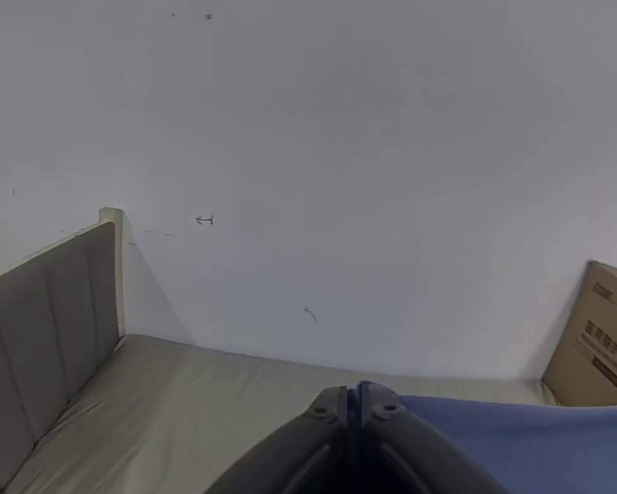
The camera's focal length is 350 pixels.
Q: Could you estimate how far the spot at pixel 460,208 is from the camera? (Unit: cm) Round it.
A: 91 cm.
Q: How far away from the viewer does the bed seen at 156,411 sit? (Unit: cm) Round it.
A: 74 cm.
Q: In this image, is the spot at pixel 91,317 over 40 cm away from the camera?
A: Yes.
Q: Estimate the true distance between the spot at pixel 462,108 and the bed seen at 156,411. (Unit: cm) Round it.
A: 110 cm.
